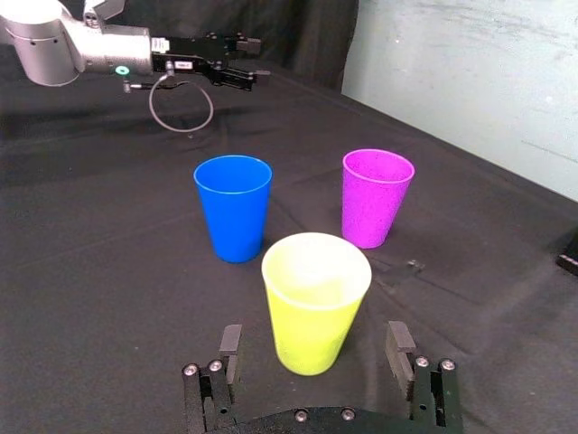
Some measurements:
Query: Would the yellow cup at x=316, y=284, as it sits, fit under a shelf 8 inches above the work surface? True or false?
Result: true
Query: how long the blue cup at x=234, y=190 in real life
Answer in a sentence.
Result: I'd guess 3.7 inches.
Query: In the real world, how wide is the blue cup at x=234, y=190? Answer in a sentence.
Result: That'd be about 2.1 inches.
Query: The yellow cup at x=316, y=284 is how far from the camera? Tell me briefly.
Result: Roughly 9.4 inches from the viewpoint.
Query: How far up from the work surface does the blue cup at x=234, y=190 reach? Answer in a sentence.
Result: Its top is 3.2 inches up.
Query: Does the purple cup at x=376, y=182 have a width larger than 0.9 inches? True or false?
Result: true
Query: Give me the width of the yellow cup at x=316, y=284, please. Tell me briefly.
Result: Close to 2.1 inches.
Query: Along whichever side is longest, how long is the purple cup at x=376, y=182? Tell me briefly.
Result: About 3.7 inches.
